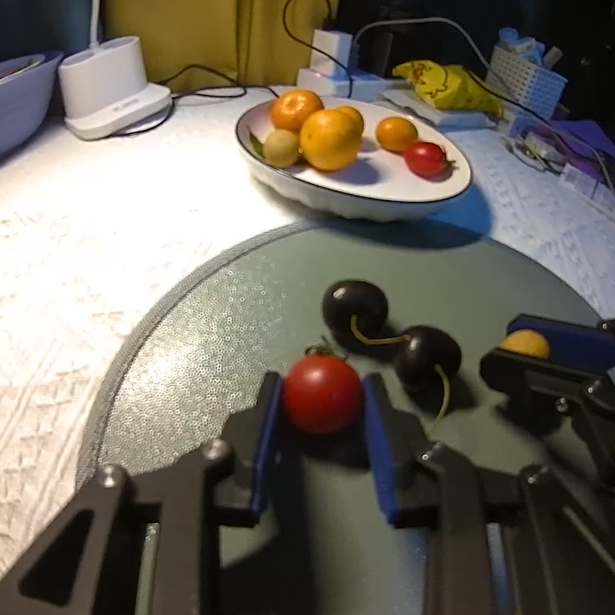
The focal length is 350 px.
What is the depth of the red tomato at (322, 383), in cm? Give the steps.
Physical size ≈ 2.6 cm
Opposite edges: (322, 354), (322, 433)
Size in the image = 433 − 354 = 79 px
Distance = focal length × physical size / size in the image = 350 × 2.6 / 79 = 11.5 cm
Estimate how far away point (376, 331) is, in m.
0.146
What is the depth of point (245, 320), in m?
0.152
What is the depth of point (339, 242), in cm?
19.6
